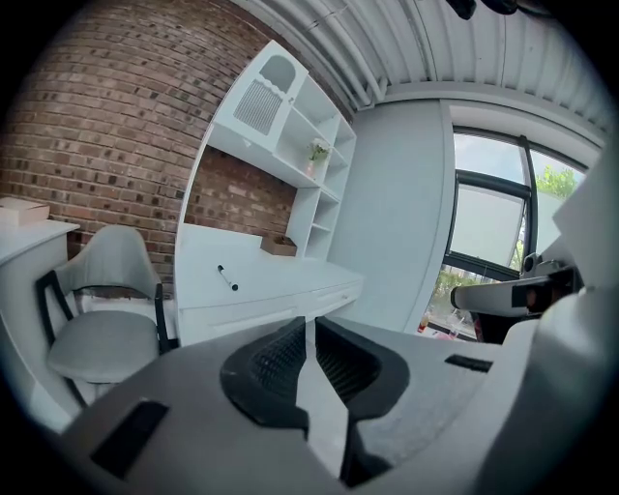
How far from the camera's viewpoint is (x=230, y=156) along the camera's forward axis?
0.737 metres

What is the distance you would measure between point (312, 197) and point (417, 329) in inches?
52.80

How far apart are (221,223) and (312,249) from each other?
755 mm

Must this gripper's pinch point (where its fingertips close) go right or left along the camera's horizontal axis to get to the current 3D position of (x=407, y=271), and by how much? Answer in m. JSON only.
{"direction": "right", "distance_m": 0.775}

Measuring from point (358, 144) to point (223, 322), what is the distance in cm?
190.1

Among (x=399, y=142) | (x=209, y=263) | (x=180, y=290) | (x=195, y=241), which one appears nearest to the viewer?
(x=180, y=290)

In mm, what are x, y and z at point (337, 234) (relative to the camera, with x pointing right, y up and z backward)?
(261, 113, -1450)

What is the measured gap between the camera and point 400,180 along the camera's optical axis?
114.2 centimetres

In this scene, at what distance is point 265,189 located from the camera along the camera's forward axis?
981 millimetres

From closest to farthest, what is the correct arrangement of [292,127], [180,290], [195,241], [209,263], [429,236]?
[180,290]
[209,263]
[195,241]
[292,127]
[429,236]

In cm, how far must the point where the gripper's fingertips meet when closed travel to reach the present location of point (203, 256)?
55.0

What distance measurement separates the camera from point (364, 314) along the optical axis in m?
1.213

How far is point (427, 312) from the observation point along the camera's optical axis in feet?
3.217

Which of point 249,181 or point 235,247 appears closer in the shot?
point 235,247

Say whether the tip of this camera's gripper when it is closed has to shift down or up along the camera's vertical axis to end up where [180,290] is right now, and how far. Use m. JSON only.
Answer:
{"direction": "down", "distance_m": 0.042}

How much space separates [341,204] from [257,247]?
3.100ft

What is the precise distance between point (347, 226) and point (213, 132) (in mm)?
1248

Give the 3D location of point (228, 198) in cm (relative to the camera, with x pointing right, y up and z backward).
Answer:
(-50.6, 29.0, -80.8)

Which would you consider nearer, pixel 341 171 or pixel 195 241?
pixel 195 241

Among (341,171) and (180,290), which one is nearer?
(180,290)

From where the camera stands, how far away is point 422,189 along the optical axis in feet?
3.385

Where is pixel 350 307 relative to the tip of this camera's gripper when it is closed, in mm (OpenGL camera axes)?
(277, -396, -877)

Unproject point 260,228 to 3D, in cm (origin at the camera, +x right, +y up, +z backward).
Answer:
(-36.9, 12.5, -103.5)

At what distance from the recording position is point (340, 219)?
144.5 centimetres

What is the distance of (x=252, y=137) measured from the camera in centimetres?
52.4

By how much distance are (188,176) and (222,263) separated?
56.9 centimetres

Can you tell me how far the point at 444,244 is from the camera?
90.7 cm
